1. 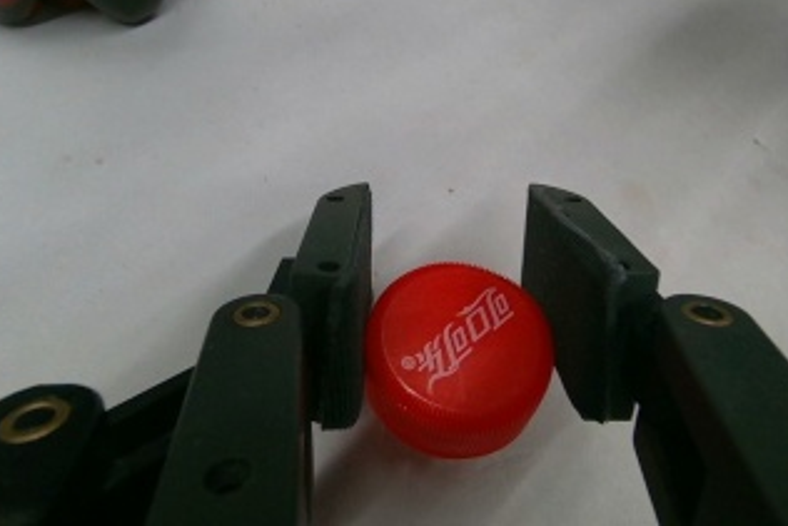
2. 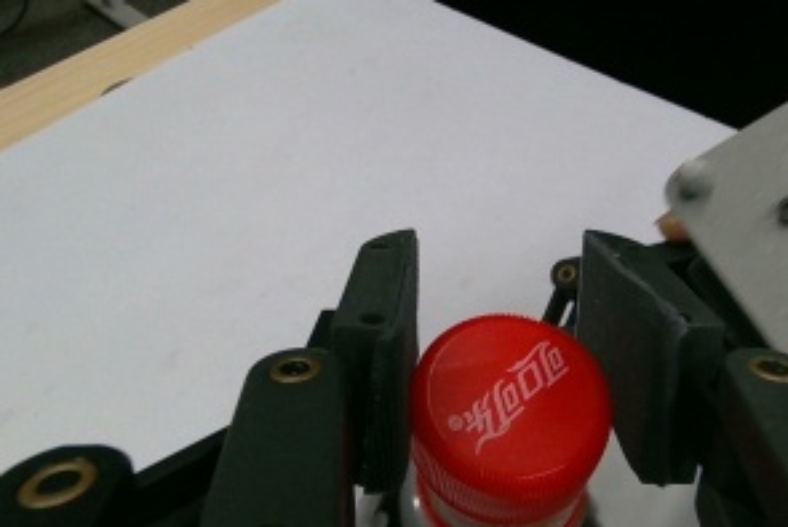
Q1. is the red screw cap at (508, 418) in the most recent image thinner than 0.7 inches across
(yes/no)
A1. No

